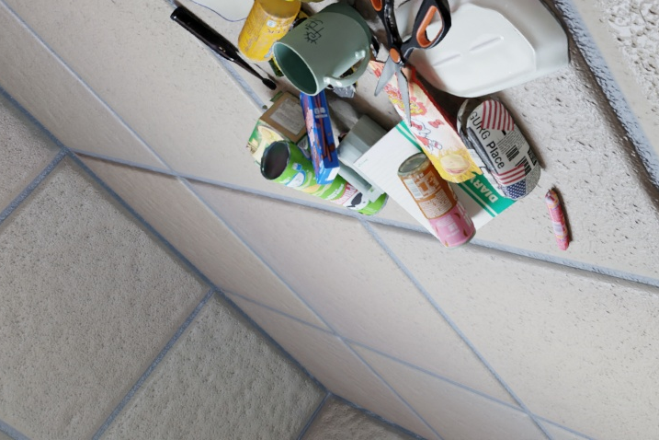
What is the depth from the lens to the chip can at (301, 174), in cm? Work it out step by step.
Opposite edges: (261, 154), (386, 200)
Real size across the view ~ 22.4 cm
Size in the image = sqrt((386 - 261)**2 + (200 - 154)**2) = 133 px
Focal length ~ 840 px
Depth = focal length * real size / size in the image = 840 * 22.4 / 133 = 141.5 cm
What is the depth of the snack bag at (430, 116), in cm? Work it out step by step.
Opposite edges: (382, 61), (466, 181)
Real size across the view ~ 19.7 cm
Size in the image = sqrt((466 - 382)**2 + (181 - 61)**2) = 146 px
Depth = focal length * real size / size in the image = 840 * 19.7 / 146 = 113.3 cm
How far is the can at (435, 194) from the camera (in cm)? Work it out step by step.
Opposite edges: (408, 158), (463, 243)
Real size across the view ~ 14.9 cm
Size in the image = sqrt((463 - 408)**2 + (243 - 158)**2) = 101 px
Depth = focal length * real size / size in the image = 840 * 14.9 / 101 = 123.9 cm
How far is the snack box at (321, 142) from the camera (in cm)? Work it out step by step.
Opposite edges: (312, 94), (329, 183)
Real size across the view ~ 14.2 cm
Size in the image = sqrt((329 - 312)**2 + (183 - 94)**2) = 91 px
Depth = focal length * real size / size in the image = 840 * 14.2 / 91 = 131.1 cm
